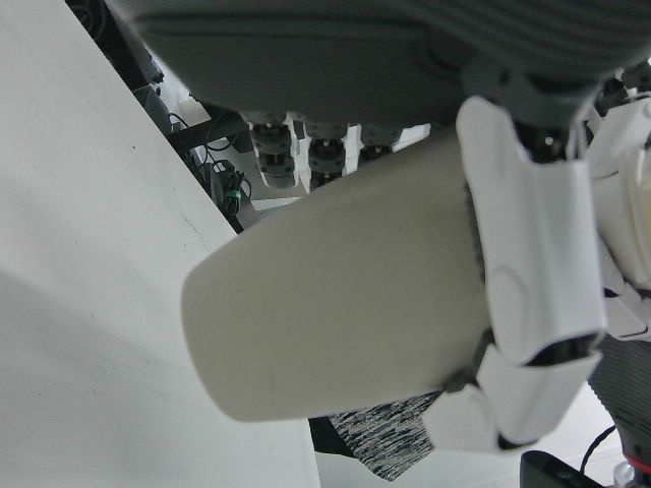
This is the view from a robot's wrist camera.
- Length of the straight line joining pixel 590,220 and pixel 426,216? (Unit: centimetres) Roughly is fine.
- 4 centimetres
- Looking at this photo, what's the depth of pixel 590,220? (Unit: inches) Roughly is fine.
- 3 inches
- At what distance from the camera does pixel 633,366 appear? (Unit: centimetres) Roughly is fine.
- 31 centimetres
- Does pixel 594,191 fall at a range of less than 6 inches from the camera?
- no
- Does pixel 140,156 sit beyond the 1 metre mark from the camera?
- no
